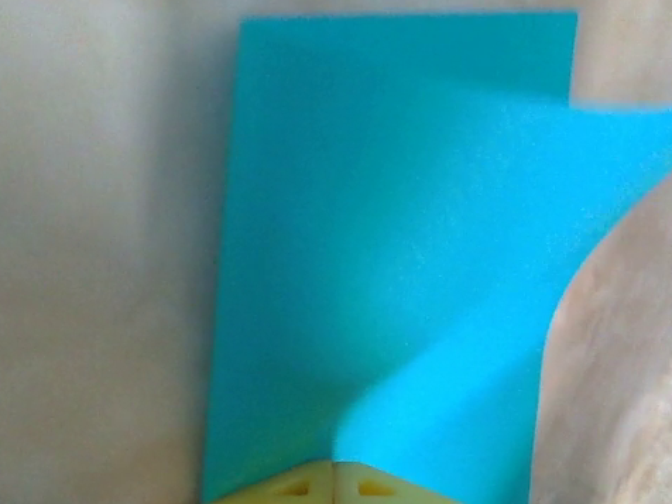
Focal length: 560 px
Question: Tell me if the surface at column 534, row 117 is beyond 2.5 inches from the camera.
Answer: yes

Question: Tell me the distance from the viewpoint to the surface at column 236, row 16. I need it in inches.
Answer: It's roughly 2.5 inches from the lens.

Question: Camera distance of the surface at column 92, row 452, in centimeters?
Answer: Around 6.2 centimeters.

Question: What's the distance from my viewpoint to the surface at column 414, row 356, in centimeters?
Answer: 9.8 centimeters or so.

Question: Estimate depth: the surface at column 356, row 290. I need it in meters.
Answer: I'd say 0.083 meters.

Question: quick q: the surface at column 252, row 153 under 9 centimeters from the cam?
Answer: yes

